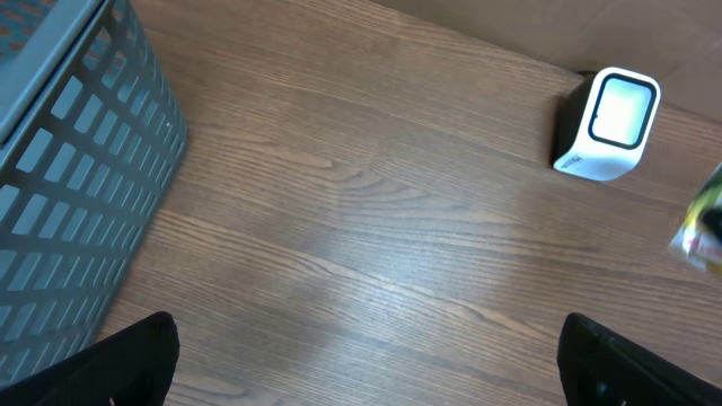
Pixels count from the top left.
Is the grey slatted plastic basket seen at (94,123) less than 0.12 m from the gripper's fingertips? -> no
